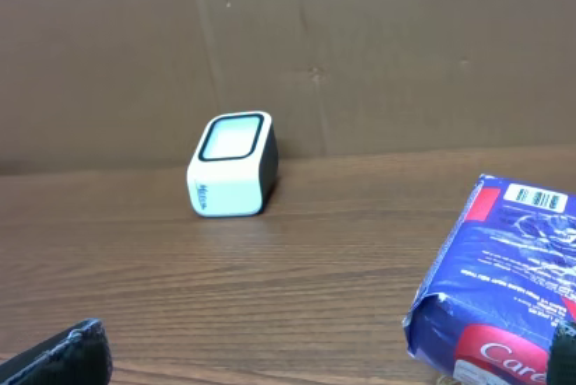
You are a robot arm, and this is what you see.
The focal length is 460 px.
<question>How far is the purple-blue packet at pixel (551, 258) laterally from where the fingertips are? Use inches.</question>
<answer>4.4 in right</answer>
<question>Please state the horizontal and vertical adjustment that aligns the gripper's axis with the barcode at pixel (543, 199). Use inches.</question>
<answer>5.0 in right and 1.9 in down</answer>
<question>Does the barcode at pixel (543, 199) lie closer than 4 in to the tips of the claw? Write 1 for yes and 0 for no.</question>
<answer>0</answer>
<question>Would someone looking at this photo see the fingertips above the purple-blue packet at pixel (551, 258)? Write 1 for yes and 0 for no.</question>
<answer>0</answer>
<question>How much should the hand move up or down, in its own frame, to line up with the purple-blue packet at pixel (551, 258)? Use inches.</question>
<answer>2.3 in down</answer>
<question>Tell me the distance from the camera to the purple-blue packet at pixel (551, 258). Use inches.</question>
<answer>around 8.8 in</answer>
